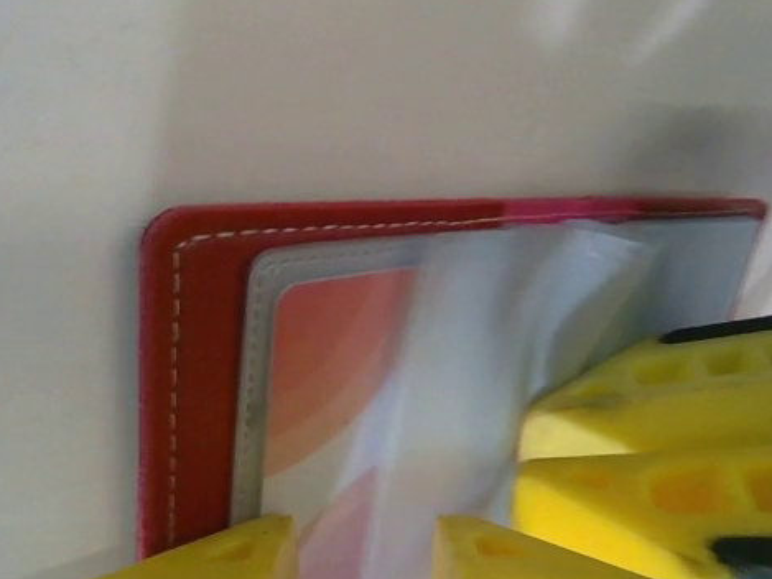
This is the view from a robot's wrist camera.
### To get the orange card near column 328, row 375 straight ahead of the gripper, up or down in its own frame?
You'd move up.

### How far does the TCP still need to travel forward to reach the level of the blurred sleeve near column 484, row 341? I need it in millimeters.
32mm forward.

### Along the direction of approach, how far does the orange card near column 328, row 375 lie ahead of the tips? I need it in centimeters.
1.0cm along the approach axis.

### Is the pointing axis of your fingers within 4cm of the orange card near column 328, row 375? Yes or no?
yes

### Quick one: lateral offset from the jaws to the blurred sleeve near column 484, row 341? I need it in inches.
0.8in right.

